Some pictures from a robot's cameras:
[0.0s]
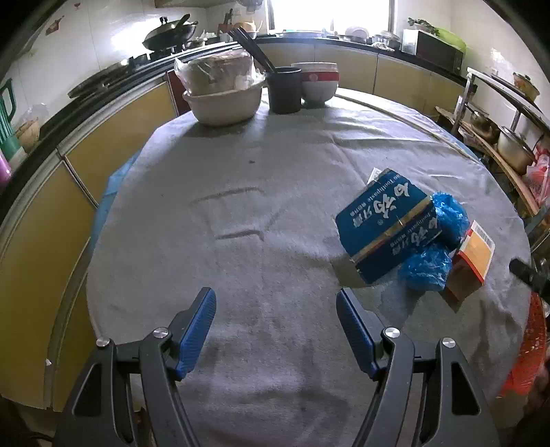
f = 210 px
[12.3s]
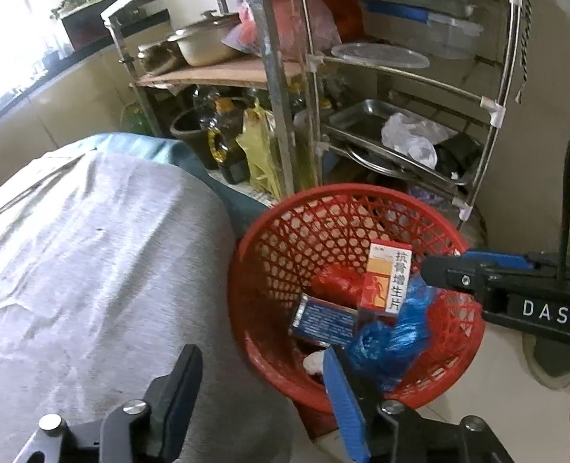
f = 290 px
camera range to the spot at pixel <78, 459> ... 4 cm
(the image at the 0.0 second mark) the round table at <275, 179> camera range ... 28 cm
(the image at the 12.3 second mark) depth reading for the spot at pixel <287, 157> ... 60 cm
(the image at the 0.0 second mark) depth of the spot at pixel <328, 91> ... 40 cm
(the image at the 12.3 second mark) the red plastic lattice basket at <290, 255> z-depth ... 34 cm
